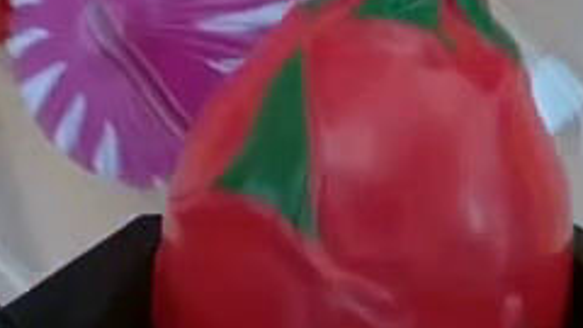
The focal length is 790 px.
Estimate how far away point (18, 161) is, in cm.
17.2
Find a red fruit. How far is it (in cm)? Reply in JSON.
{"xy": [363, 263], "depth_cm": 6.9}
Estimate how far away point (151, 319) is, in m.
0.088
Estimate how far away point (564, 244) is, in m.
0.079
